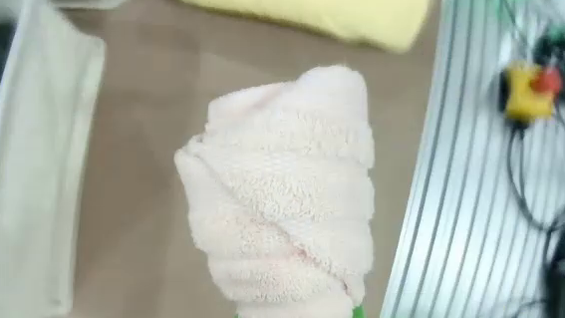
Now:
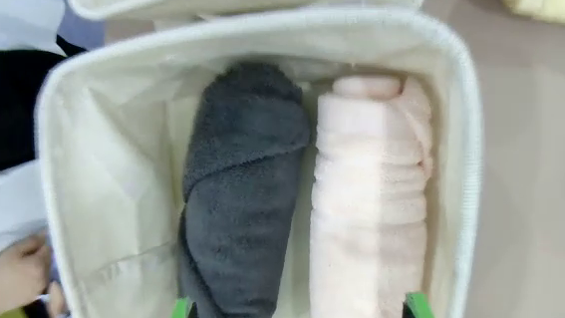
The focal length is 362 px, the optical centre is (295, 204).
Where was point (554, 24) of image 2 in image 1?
[234, 16]
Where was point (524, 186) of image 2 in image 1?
[166, 148]
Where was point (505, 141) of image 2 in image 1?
[155, 106]
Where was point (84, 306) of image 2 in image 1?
out of view
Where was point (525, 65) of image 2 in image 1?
[191, 47]
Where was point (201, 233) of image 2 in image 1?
out of view
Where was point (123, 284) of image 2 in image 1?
out of view
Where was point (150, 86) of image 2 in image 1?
out of view
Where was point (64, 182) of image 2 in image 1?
out of view
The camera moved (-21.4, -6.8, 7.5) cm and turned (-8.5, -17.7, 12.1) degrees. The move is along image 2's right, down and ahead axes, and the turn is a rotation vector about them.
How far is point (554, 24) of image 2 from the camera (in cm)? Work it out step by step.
Same point in image 1: (234, 16)
Lens distortion: too large to triangulate
Depth ≈ 21.1 cm
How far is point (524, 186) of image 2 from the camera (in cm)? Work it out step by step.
Same point in image 1: (166, 148)
Lens distortion: too large to triangulate
Depth ≈ 24.9 cm
